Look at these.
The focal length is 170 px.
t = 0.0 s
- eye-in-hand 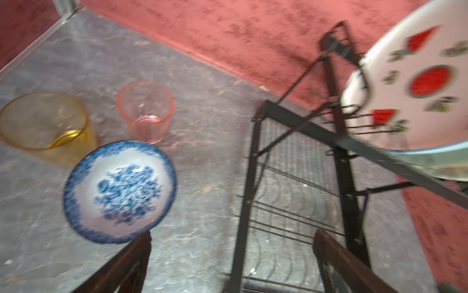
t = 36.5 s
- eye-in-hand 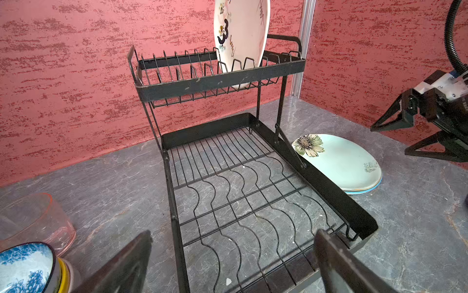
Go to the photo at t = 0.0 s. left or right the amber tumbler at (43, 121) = left
